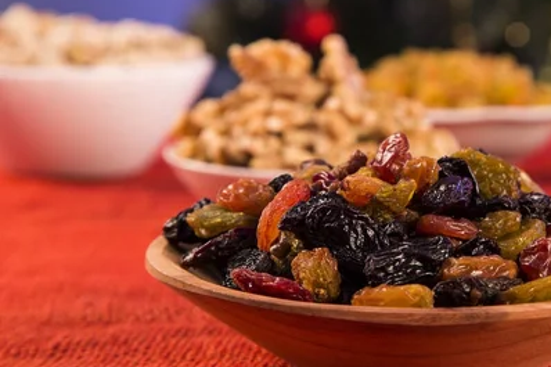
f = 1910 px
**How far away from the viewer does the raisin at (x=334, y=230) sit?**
approximately 53.5 cm

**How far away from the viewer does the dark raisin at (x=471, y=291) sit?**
approximately 51.9 cm

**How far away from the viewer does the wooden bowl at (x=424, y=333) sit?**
approximately 51.3 cm

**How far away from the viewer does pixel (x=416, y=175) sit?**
approximately 55.2 cm

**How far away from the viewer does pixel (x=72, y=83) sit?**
approximately 90.3 cm

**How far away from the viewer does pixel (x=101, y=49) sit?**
approximately 93.0 cm

